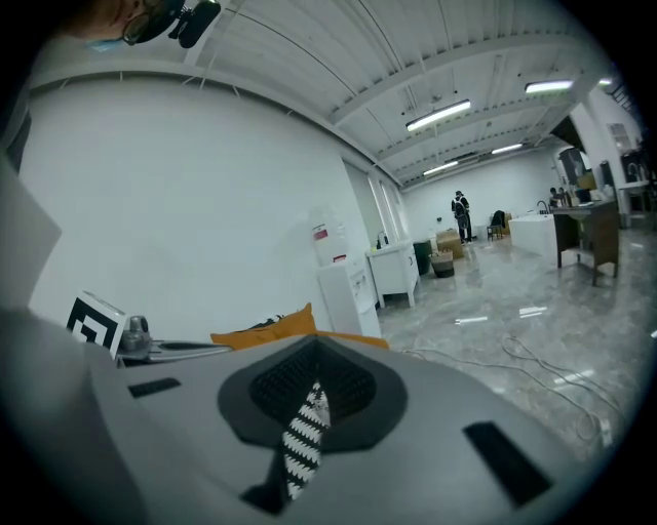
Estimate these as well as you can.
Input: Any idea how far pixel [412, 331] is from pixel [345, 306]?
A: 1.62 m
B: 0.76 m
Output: B
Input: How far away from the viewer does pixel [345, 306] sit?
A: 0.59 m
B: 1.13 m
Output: B
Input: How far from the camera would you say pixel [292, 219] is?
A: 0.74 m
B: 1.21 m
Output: B
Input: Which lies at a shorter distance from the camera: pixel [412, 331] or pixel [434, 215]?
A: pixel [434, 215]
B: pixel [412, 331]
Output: B
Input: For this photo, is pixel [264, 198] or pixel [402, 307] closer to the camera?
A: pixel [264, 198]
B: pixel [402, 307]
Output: A
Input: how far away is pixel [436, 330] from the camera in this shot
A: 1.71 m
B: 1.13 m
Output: B
